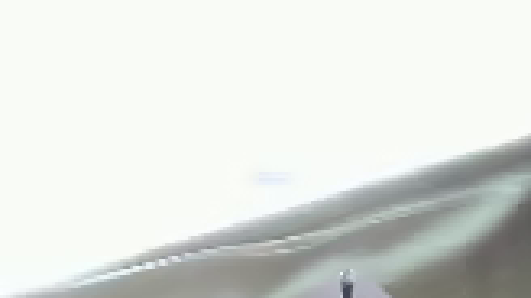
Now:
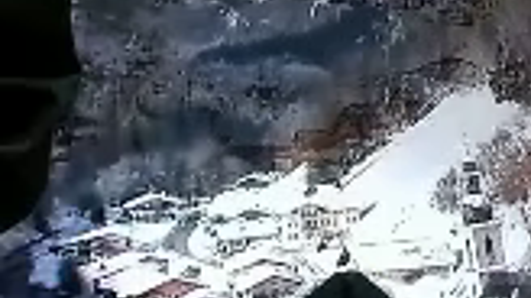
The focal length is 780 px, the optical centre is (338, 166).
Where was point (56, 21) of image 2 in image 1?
out of view
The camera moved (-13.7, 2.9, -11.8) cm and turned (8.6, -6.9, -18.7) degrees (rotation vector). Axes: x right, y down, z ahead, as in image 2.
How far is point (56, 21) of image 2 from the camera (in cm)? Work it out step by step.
Match in image 1: out of view, so can't triangulate
Depth by eye ≈ 46.7 cm
